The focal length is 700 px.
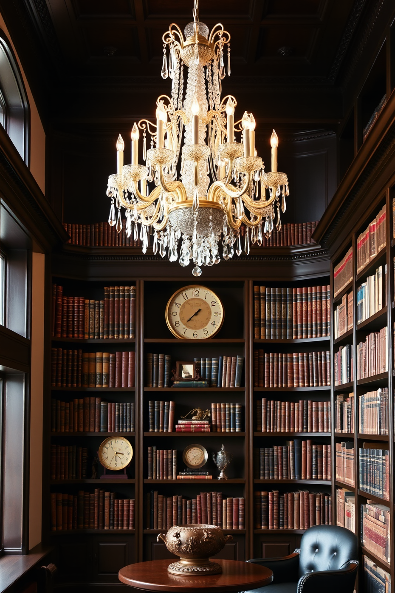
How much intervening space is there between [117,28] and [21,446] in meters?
3.43

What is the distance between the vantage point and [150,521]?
6394 millimetres

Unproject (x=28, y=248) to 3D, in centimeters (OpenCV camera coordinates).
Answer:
(-140, -40, 574)

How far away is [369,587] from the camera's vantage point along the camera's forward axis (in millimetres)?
4777

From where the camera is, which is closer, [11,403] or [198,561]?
[198,561]

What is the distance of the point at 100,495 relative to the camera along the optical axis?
6.39 m

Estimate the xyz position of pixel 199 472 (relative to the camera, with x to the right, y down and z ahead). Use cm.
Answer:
(2, 164, 650)

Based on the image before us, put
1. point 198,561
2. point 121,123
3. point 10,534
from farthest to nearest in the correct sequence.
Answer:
1. point 121,123
2. point 10,534
3. point 198,561

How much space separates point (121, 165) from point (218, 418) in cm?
335

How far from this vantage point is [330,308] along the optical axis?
21.0ft

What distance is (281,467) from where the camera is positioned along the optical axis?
644cm

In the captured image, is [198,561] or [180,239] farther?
[180,239]

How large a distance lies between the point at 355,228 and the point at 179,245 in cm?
257

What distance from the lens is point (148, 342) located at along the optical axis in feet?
21.6

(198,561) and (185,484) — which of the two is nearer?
(198,561)

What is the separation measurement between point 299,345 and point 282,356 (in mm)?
391

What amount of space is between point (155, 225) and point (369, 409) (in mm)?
1984

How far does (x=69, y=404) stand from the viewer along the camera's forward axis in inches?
255

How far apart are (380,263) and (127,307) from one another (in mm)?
2739

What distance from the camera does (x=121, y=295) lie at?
6.63 metres

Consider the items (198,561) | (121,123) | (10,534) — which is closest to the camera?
(198,561)

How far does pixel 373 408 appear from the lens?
4634 mm

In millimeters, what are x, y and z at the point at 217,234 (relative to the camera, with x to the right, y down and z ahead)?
(109, -342, 3831)
